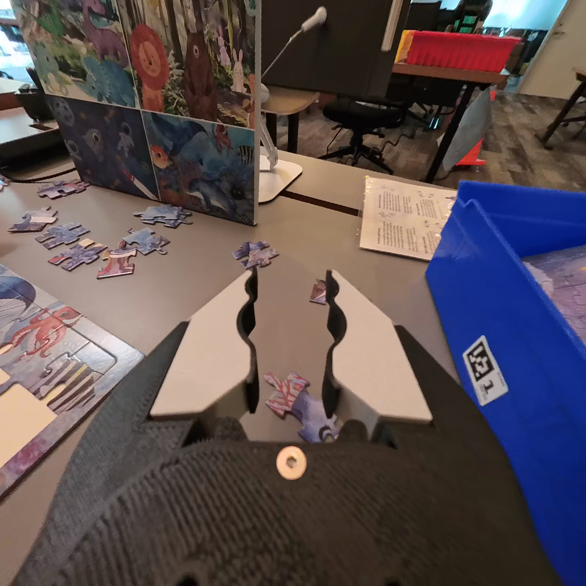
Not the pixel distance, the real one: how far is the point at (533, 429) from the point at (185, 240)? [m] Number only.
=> 0.344
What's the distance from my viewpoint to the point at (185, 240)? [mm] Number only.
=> 307
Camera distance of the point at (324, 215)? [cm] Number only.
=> 36.1
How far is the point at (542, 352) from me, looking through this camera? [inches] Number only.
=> 4.9
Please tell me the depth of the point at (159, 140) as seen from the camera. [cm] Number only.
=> 30.7
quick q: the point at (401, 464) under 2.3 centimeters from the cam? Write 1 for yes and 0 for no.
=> 0
